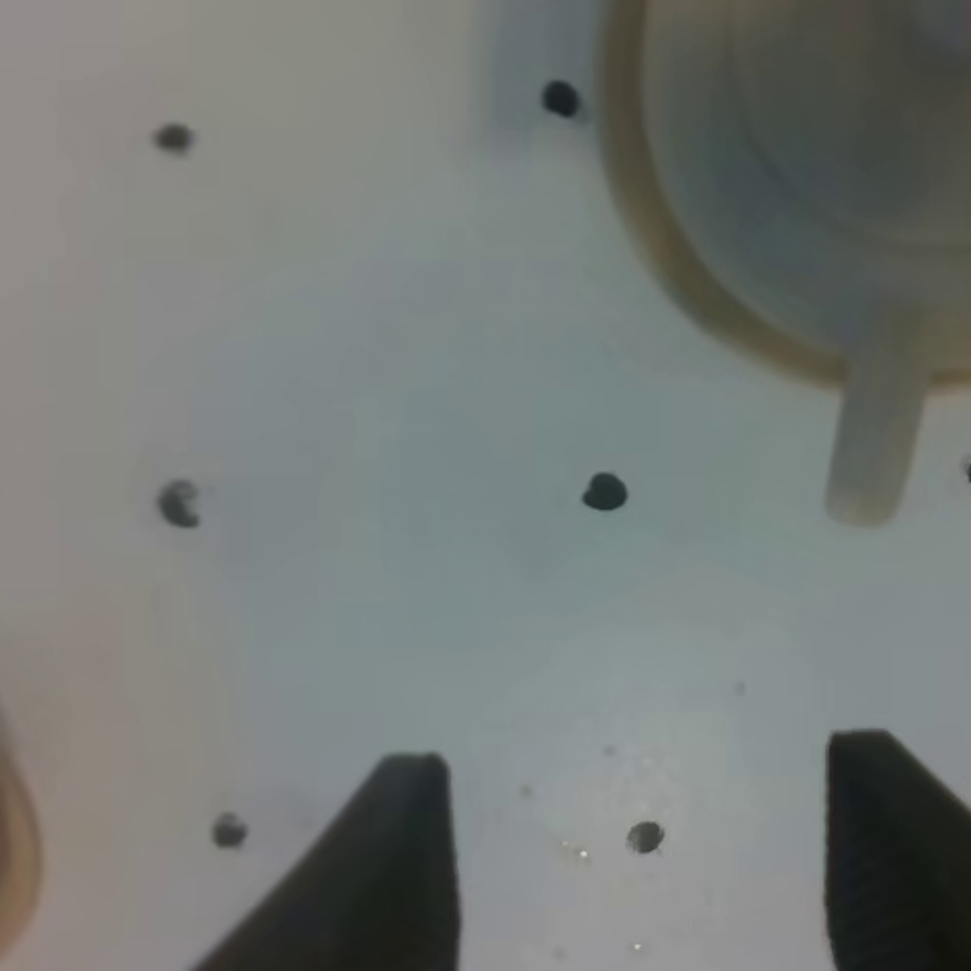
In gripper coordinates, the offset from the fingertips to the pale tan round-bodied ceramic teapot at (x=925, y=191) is 42 mm right, 48 mm up and 55 mm forward.
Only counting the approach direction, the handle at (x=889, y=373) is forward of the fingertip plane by 57 mm.
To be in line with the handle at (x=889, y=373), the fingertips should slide 40 mm right.
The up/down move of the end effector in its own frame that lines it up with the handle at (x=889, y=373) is 25 mm up.
